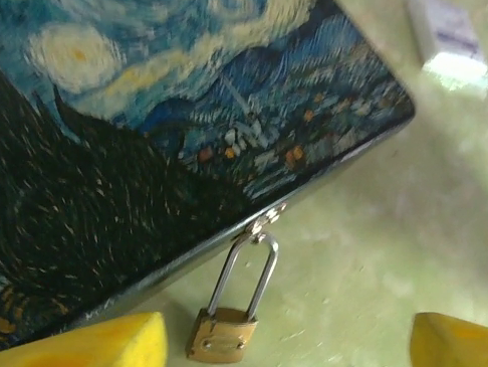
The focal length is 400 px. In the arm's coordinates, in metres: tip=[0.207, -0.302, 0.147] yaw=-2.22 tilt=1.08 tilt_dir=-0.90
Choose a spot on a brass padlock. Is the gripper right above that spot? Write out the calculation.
Brass padlock: at (223, 330)
Spot straight below the gripper: (178, 357)
Offset right in the image: about 0.017 m
Offset up in the image: about 0.011 m
Image right, in the arm's axes = (cos(yaw), sin(yaw)) = (cos(-2.22), sin(-2.22)) = (-0.605, -0.797)
Image up, in the arm's axes = (-sin(yaw), cos(yaw)) = (0.797, -0.605)
Move = offset right * image right + offset up * image up = 0.017 * (-0.605, -0.797) + 0.011 * (0.797, -0.605) = (-0.002, -0.020) m
Target = tip + move = (0.207, -0.302) + (-0.002, -0.020) = (0.205, -0.322) m
Distance to move = sqrt((-0.002)^2 + (-0.020)^2) = 0.02010 m
Lined up (within 0.02 m)? 0.02010 >= 0.02, so no
